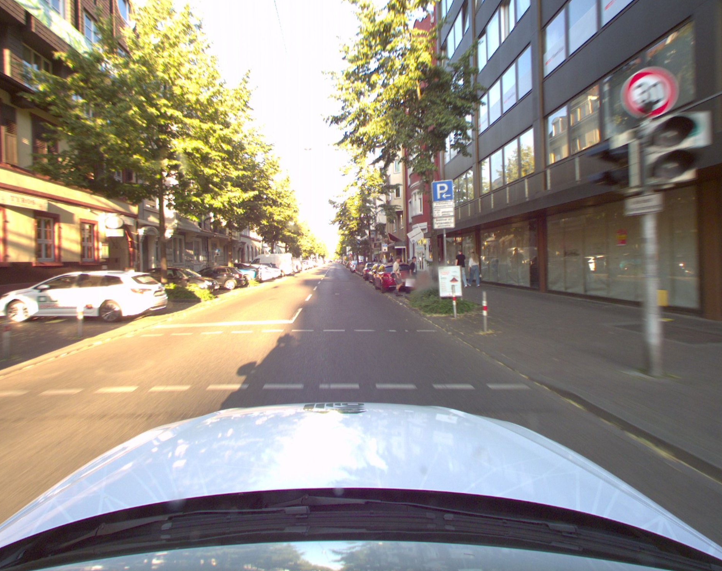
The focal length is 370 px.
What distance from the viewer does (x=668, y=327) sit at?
761 centimetres

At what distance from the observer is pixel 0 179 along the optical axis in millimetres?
12378

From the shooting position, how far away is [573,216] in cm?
1226

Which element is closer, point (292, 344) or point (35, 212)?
point (292, 344)

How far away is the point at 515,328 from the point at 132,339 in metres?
8.24

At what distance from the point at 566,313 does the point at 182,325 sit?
975 cm

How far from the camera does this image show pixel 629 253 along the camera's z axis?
1021cm

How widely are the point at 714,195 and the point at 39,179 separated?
70.7 ft

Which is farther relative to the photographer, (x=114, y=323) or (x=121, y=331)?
(x=114, y=323)

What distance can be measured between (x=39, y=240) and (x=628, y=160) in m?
19.5

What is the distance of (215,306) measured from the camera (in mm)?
13812

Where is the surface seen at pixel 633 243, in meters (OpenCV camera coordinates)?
(6.83, -1.07, 10.07)

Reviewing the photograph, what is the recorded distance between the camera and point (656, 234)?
9346 mm

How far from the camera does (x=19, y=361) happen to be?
5887 millimetres

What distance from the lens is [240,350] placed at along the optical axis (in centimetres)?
661

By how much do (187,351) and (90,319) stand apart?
6.09 meters

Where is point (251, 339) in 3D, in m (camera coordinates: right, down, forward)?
(-2.24, 1.07, 7.43)

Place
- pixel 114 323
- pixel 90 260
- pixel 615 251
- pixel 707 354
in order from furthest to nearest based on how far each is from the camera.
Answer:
pixel 90 260 > pixel 615 251 > pixel 114 323 > pixel 707 354

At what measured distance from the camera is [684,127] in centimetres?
499

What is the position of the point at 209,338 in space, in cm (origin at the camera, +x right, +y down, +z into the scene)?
(-323, 110, 768)

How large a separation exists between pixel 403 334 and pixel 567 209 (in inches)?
298

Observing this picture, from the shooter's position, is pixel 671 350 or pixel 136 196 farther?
pixel 136 196

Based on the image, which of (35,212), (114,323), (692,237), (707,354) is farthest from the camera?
(35,212)
